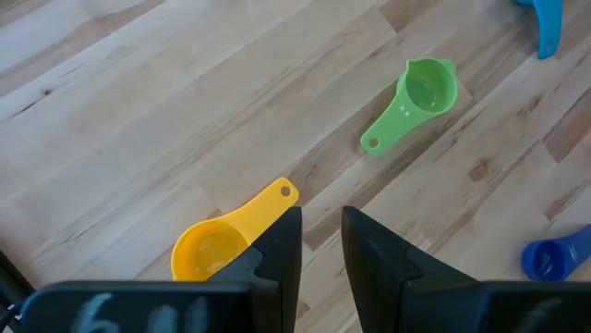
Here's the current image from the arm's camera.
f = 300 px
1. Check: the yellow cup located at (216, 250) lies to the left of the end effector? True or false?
True
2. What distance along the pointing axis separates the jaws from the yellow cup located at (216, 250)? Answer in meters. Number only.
0.152
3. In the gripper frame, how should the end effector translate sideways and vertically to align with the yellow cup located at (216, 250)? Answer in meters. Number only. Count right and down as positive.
-0.091, 0.120
